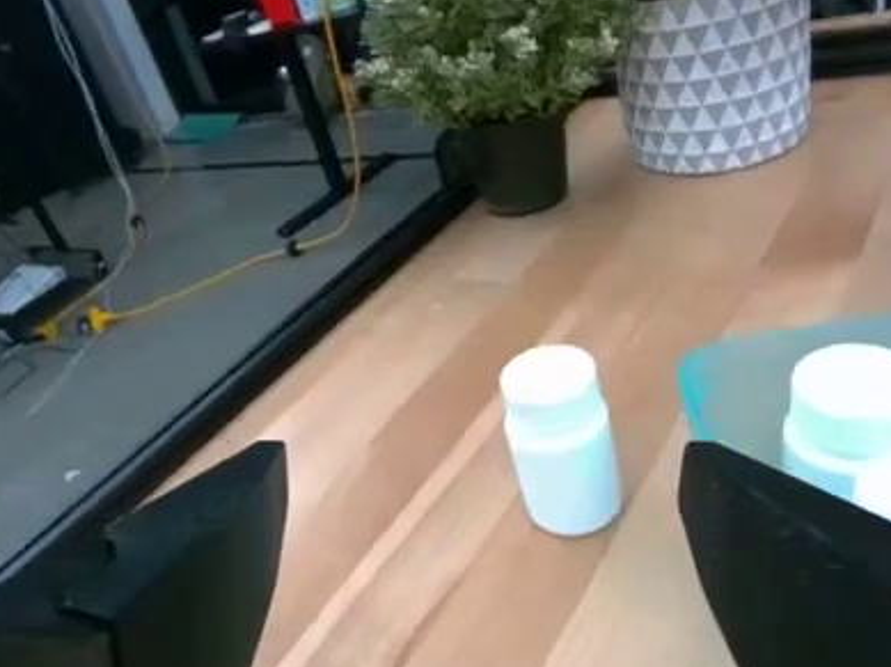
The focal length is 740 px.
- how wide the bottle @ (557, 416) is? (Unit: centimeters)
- roughly 3.8 cm
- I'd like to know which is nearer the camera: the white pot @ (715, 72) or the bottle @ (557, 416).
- the bottle
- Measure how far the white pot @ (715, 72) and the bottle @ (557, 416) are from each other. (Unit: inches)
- roughly 13.2 in
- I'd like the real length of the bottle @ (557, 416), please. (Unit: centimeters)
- roughly 7.6 cm
